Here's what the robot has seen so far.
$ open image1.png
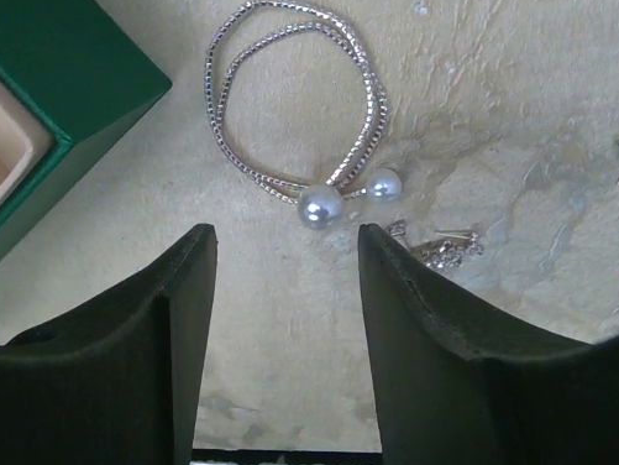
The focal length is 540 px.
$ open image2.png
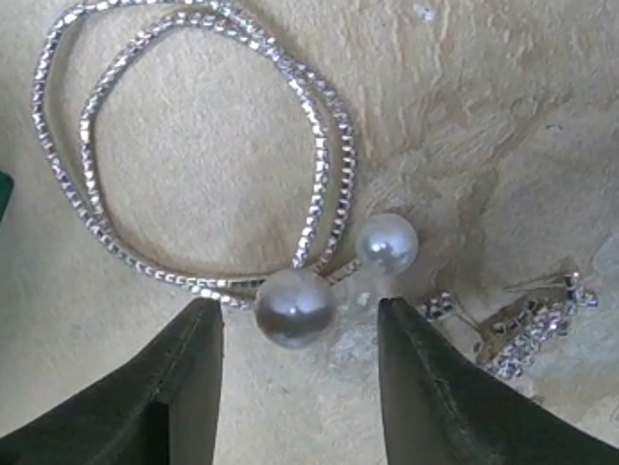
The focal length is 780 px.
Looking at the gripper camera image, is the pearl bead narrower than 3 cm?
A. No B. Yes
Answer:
B
